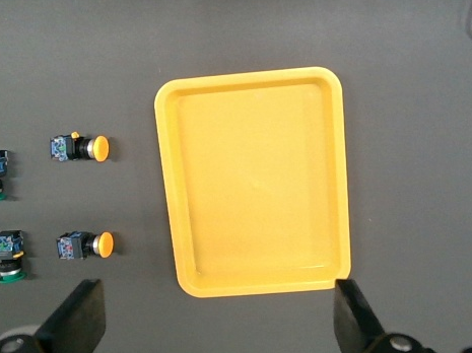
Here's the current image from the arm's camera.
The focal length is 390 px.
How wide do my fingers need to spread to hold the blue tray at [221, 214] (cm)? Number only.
Blue tray not visible

Can you see the yellow tray?
Yes

